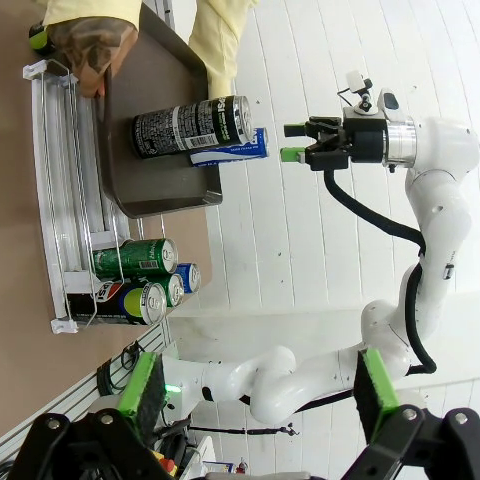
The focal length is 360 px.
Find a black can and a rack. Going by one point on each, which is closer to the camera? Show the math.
Black can: pixel (219, 122), depth ≈ 40.0 cm
Rack: pixel (81, 222), depth ≈ 53.0 cm
Comparison: 40.0 < 53.0
Closer: black can
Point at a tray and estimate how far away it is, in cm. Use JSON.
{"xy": [172, 74], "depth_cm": 56.9}
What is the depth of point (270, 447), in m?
1.53
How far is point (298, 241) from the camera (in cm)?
124.0
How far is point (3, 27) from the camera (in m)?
0.38
